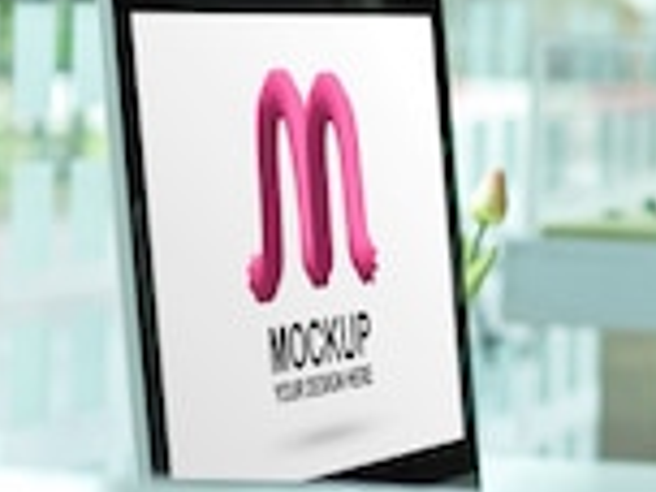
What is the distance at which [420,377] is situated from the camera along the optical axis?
8.38 feet

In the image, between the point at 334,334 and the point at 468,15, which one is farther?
the point at 468,15

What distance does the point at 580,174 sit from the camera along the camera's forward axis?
5333mm

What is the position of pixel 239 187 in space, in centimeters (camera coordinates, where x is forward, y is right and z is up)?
(227, -5, 3)

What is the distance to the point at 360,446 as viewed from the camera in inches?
95.7

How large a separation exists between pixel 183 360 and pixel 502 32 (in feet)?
13.4

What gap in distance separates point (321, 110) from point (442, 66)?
21 centimetres

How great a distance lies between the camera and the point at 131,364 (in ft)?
6.96

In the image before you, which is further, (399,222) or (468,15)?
(468,15)

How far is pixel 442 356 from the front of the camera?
2.59 m

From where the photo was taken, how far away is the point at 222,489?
133 centimetres

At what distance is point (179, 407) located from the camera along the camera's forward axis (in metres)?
2.17

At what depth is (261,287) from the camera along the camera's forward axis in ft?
7.50

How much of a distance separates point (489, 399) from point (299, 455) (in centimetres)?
388

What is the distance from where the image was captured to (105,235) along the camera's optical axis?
4.42 m

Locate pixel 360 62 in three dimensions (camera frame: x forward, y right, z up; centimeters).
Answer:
(249, 2, 12)

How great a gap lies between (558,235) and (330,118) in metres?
2.86

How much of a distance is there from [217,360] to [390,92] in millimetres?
376

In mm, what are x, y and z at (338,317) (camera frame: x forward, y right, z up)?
(2404, 7, -45)
